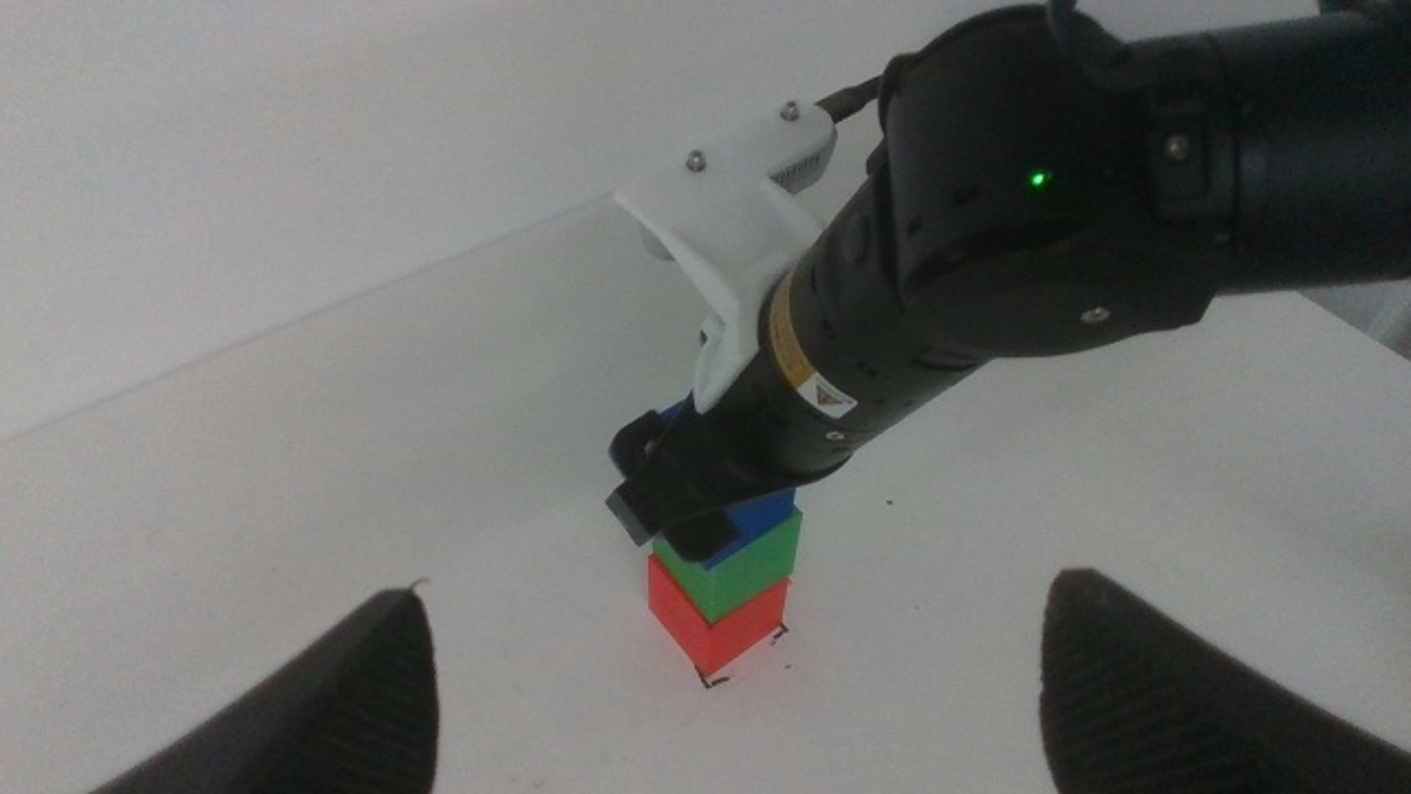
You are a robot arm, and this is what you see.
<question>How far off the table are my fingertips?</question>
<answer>around 0.365m</answer>
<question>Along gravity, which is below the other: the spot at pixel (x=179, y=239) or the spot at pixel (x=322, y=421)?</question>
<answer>the spot at pixel (x=322, y=421)</answer>
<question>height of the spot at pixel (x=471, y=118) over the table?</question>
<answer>around 0.097m</answer>
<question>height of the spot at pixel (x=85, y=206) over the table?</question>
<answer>around 0.131m</answer>
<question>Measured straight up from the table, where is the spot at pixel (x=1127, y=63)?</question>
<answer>around 0.364m</answer>
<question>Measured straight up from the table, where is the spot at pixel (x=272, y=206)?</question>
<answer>around 0.089m</answer>
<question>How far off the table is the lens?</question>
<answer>around 0.474m</answer>
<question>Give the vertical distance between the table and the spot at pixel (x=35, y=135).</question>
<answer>around 0.178m</answer>
